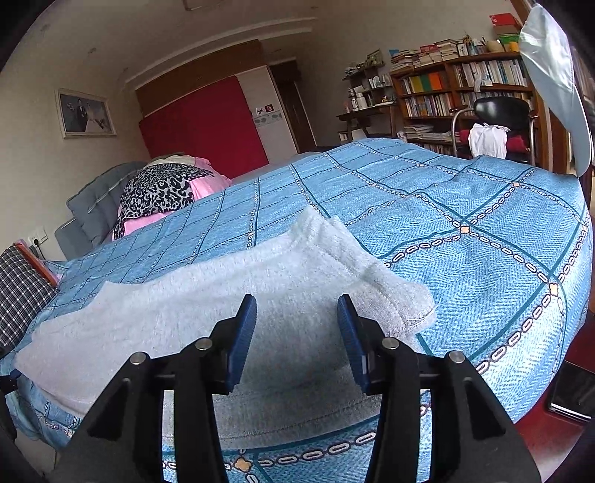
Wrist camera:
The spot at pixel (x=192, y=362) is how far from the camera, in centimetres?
6.5 cm or so.
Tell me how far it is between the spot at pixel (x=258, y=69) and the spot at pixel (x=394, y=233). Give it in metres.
Somewhere around 4.355 m.
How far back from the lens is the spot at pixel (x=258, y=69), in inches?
About 126.2 in.
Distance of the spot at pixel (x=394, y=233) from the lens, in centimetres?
About 23.3 cm from the camera.
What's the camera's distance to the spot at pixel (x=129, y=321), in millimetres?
It's about 231 mm away.
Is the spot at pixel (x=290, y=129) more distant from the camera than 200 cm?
Yes
